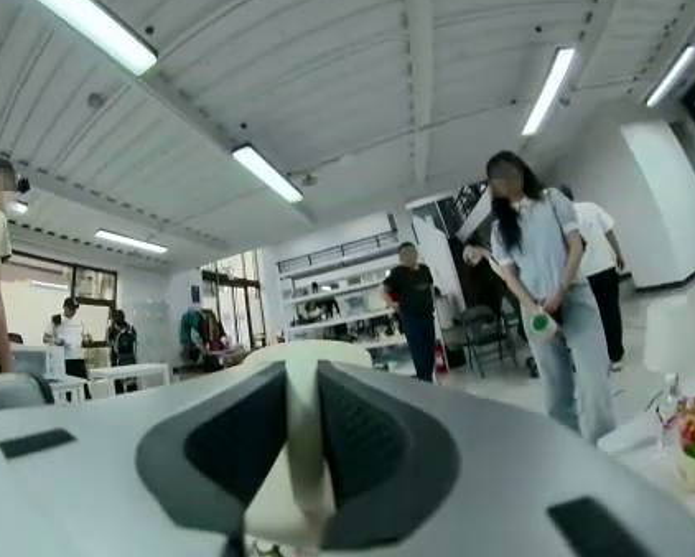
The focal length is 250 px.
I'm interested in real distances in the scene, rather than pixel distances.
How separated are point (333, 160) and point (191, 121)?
5.350 ft

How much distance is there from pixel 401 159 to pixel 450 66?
153.1 cm

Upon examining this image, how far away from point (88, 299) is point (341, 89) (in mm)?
5519

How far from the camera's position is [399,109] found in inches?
89.96

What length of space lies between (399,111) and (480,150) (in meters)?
1.868

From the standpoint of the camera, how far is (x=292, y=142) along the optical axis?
7.834 ft

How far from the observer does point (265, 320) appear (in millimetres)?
5822

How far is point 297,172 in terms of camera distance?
115.31 inches

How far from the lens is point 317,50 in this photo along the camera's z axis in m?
1.408

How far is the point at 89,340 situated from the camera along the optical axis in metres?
3.139

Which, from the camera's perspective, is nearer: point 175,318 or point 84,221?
point 84,221

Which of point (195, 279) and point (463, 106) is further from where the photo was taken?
point (195, 279)

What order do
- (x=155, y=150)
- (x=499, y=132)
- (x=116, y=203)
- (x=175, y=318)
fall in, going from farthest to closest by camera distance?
1. (x=175, y=318)
2. (x=499, y=132)
3. (x=116, y=203)
4. (x=155, y=150)

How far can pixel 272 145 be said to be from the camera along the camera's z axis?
2.344m

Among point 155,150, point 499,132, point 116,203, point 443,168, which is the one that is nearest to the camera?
point 155,150

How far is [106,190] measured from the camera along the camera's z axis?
2038 millimetres

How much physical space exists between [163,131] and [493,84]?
345.9 centimetres

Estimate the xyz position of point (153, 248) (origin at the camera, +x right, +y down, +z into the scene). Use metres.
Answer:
(-3.145, -0.414, 3.275)

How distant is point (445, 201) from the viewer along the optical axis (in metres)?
8.408

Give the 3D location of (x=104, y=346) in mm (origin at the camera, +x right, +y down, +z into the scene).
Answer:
(-4539, 1547, 3398)

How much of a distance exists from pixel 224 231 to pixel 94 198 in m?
2.281

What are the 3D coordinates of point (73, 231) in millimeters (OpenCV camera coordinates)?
(-4497, -605, 2546)

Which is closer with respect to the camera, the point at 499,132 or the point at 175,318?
the point at 499,132
